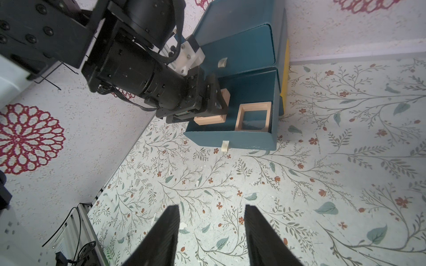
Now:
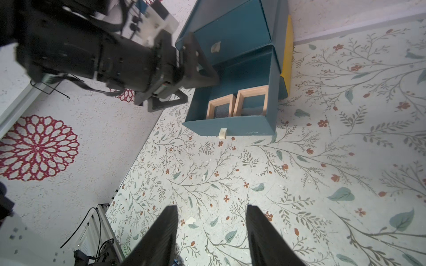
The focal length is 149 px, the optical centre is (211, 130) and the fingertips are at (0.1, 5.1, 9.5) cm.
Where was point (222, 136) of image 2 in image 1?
[225, 148]
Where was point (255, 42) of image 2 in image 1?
[260, 62]
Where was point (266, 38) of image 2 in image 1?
[271, 61]
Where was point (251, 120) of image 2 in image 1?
[256, 136]
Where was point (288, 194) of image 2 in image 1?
[279, 205]
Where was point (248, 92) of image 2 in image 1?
[250, 107]
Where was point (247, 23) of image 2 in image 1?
[255, 44]
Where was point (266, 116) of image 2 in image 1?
[271, 133]
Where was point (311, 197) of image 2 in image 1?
[300, 209]
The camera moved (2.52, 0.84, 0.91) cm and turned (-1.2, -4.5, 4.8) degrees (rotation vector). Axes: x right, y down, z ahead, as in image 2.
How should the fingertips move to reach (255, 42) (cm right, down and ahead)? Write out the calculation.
In image 1: (260, 62)
Lens distortion: small
Without the rotation = (260, 62) rotated by (1.2, 4.5, -4.8) degrees = (268, 52)
Shift in x = 268 - 255 = 13 px
Pixels from centre = 268 - 211 = 57 px
Depth = (focal length × move right - pixels from centre × move ahead) / shift = (149 × 2.52 - 57 × 0.91) / 13 = (375.48 - 51.87) / 13 = 323.61 / 13 = 24.9 cm
Right of the camera ≈ 7.5 cm
Down from the camera ≈ -13.8 cm
From the fingertips = (right, down, depth) - fingertips = (7.5, -13.8, 24.9) - (0.1, 5.1, 9.5) = (7.4, -18.9, 15.4) cm
Would the fingertips close on that exact spot? no
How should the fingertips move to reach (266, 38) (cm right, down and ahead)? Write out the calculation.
In image 1: (271, 61)
Lens distortion: small
Without the rotation = (271, 61) rotated by (1.2, 4.5, -4.8) degrees = (279, 49)
Shift in x = 279 - 266 = 13 px
Pixels from centre = 279 - 211 = 68 px
Depth = (focal length × move right - pixels from centre × move ahead) / shift = (149 × 2.52 - 68 × 0.91) / 13 = (375.48 - 61.88) / 13 = 313.6 / 13 = 24.1 cm
Right of the camera ≈ 9.0 cm
Down from the camera ≈ -13.9 cm
From the fingertips = (right, down, depth) - fingertips = (9.0, -13.9, 24.1) - (0.1, 5.1, 9.5) = (8.9, -19.0, 14.6) cm
Would the fingertips close on that exact spot? no
